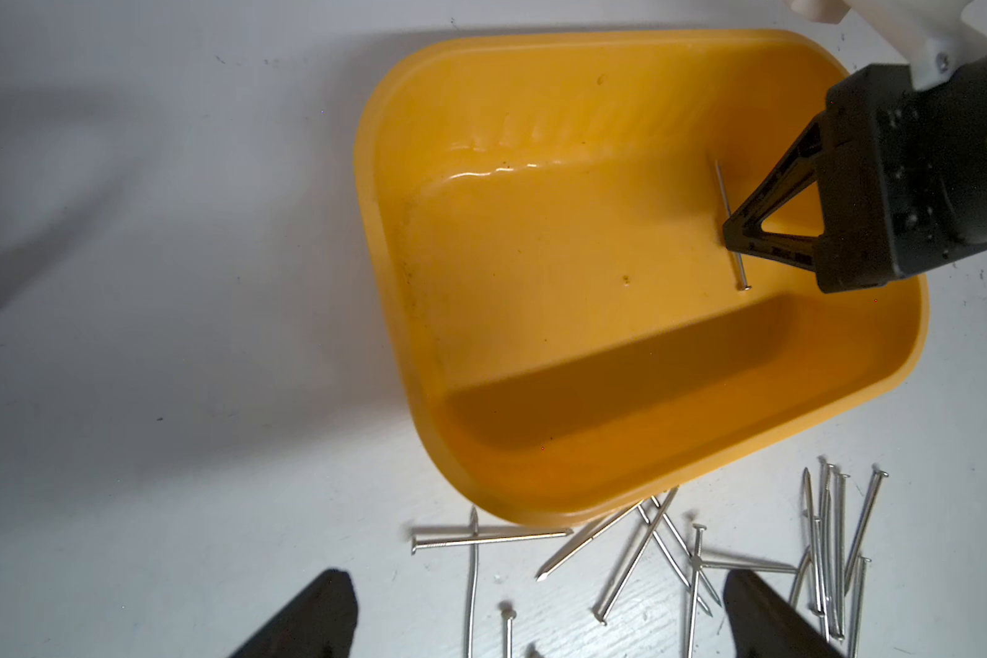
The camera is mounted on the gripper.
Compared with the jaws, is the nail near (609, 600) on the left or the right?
I'd say right.
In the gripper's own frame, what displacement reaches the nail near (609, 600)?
It's 3.2 cm right, 10.1 cm down and 6.5 cm forward in the gripper's frame.
